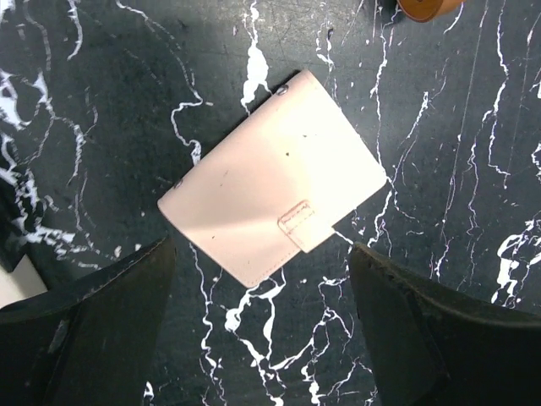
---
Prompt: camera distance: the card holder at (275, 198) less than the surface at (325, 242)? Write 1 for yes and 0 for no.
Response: 1

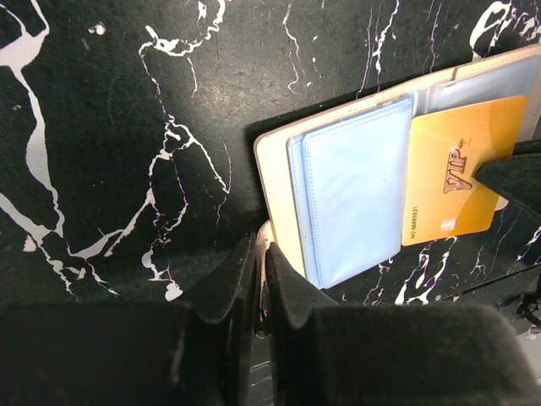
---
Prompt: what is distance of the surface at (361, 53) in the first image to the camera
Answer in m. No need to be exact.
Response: 0.17

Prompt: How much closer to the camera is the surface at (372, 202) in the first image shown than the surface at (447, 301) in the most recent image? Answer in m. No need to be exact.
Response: 0.07

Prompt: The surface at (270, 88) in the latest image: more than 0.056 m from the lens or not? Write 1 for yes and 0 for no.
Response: 1

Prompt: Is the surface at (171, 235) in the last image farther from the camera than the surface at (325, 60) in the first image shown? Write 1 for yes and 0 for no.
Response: 0

